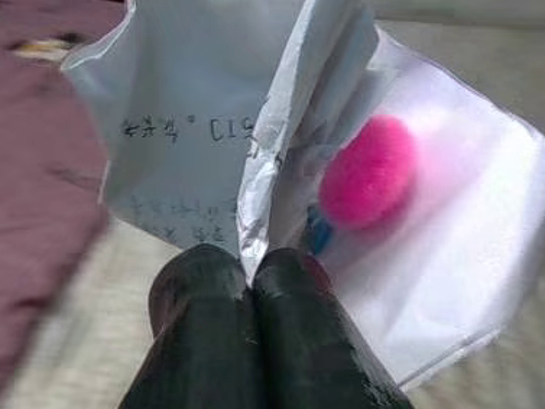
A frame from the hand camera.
What's the spatial distance between the point at (32,49) and the crumpled paper located at (214,152)?
About 98.8 centimeters, straight-line.
Using depth, how far is the point at (457,207) from the point at (441,231)?
~0.6 centimeters
Say the depth of the crumpled paper located at (214,152).
The depth is 12.4 centimeters.
